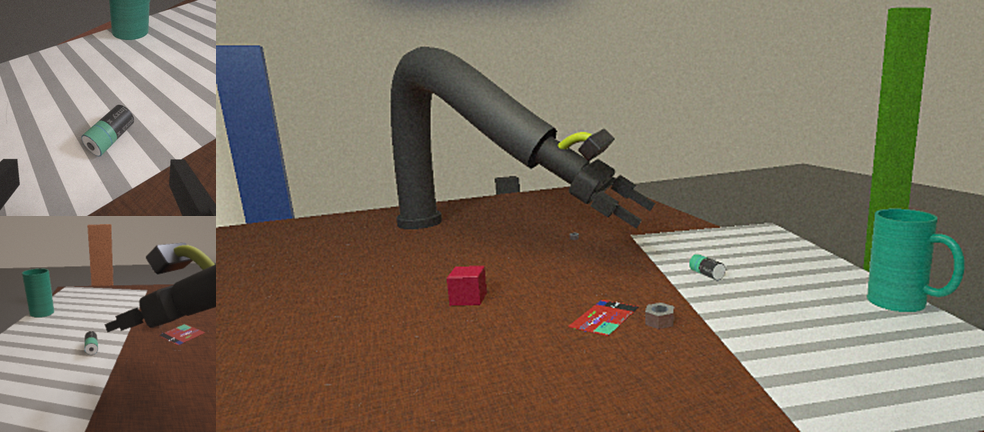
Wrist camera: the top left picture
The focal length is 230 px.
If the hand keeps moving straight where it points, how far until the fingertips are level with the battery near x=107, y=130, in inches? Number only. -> 3.9
